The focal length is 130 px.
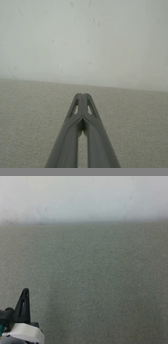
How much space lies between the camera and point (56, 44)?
564 mm

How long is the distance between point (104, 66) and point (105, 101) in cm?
24.1

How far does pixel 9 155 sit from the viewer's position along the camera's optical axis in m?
0.210

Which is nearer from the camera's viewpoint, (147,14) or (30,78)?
(147,14)

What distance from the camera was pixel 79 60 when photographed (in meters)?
0.581

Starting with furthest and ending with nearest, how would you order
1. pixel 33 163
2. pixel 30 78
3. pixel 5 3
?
pixel 30 78 → pixel 5 3 → pixel 33 163

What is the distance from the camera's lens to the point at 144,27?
1.648ft

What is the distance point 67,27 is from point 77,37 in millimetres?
52

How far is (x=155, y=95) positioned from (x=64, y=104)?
11.29 inches

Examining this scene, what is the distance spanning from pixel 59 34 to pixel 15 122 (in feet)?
1.289

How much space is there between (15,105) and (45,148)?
0.581 feet

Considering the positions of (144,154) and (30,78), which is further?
(30,78)

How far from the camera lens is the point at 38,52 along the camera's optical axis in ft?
1.924

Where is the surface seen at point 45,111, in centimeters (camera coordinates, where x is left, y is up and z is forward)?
(9.4, -6.6, 32.3)

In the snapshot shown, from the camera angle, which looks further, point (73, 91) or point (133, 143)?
point (73, 91)

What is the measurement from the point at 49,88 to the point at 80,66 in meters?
0.197

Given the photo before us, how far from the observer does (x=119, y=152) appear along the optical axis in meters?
0.223

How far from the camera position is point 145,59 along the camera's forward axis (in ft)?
1.800

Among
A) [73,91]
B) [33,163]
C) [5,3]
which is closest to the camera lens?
[33,163]

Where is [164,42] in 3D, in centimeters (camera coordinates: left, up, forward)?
(-31.1, 16.1, 51.4)

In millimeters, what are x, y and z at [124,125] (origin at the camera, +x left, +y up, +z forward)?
(-88, -90, 282)

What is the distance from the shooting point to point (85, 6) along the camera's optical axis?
49.8 centimetres

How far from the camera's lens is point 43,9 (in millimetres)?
516
